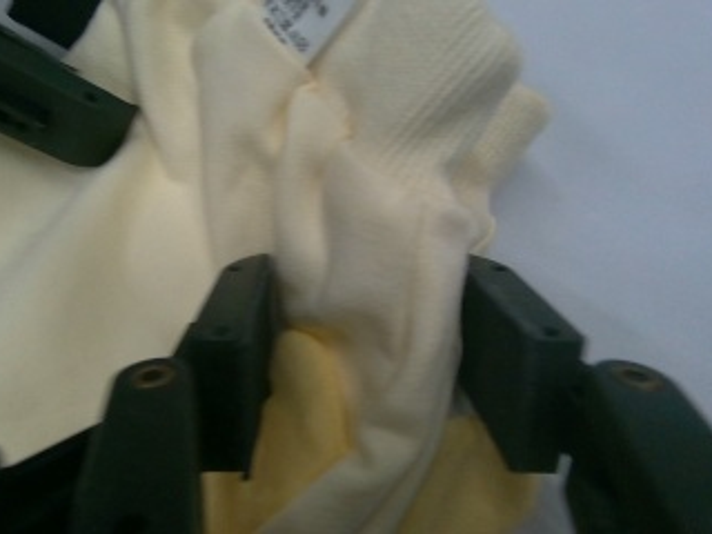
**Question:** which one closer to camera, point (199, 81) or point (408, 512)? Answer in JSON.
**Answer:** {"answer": "point (408, 512)"}

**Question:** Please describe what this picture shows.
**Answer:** The picture shows a close-up view of dark gripper jaws positioned around a bunched cream-coloured fabric item with yellow areas and a white label, on a pale surface.

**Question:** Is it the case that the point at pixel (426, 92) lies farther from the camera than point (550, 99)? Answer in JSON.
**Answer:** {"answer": false}

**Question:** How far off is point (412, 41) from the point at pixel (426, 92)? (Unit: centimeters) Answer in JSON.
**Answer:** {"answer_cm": 1.1}

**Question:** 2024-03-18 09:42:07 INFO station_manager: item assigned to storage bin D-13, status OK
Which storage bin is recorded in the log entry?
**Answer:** D-13

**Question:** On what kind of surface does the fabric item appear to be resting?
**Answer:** A plain, pale surface

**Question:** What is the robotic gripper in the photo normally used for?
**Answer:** Grasping and holding objects

